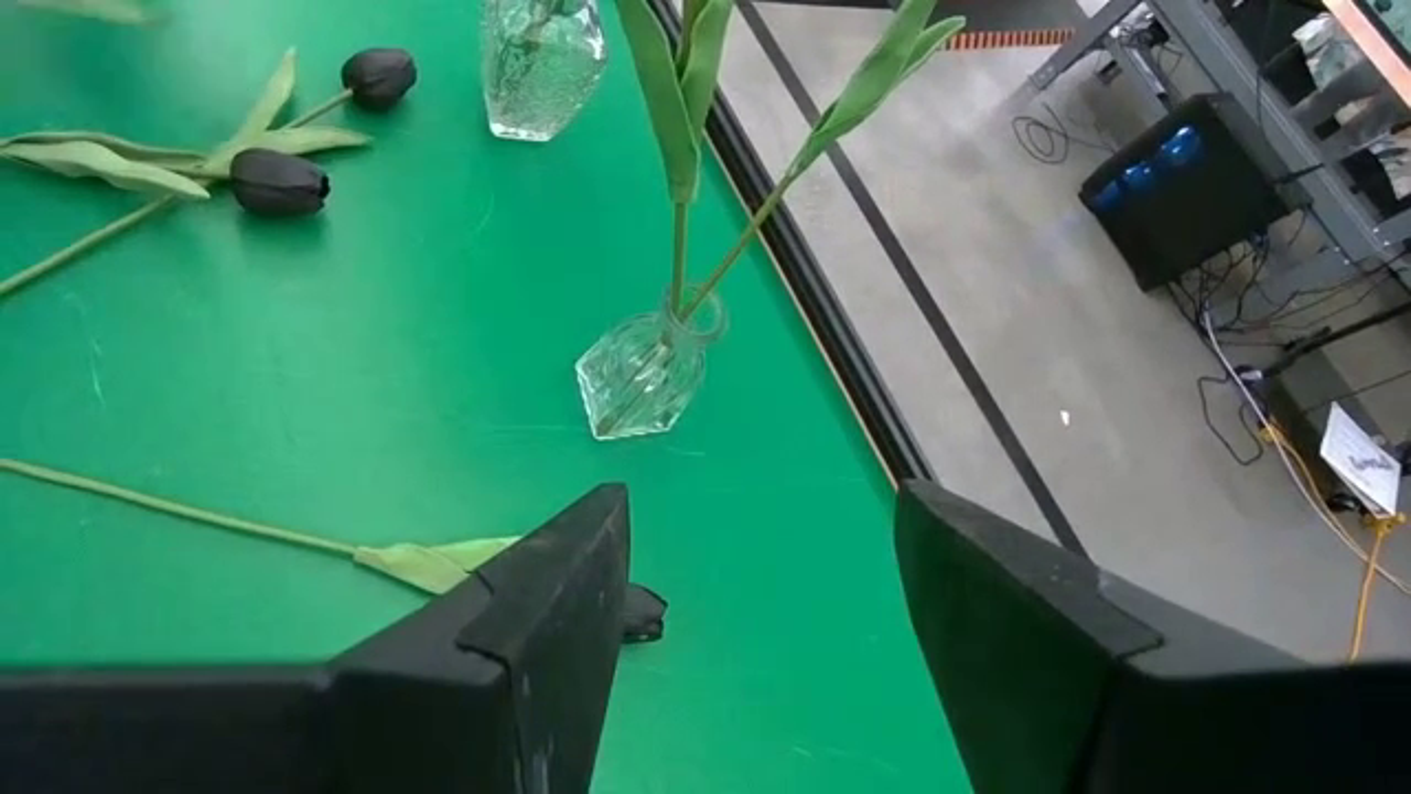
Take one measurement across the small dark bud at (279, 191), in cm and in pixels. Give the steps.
Actual size ≈ 3.3 cm
Edges: (279, 153), (279, 215)
Size in pixels = 215 − 153 = 62 px
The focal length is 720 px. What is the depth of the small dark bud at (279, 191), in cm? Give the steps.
Distance from the camera = focal length × actual size ÷ size in pixels = 720 × 3.3 ÷ 62 = 38.3 cm
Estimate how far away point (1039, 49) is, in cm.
287.0
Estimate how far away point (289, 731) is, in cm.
3.5
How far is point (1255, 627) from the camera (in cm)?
196.4
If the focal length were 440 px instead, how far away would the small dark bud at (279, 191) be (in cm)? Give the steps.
Distance from the camera = focal length × actual size ÷ size in pixels = 440 × 3.3 ÷ 62 = 23.4 cm
